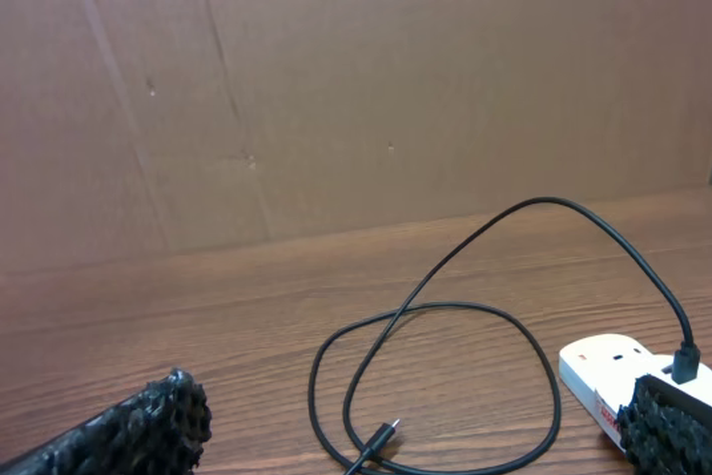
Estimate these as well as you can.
The distance separating the black plug at 687,357 from the fingertips is 0.21 m.
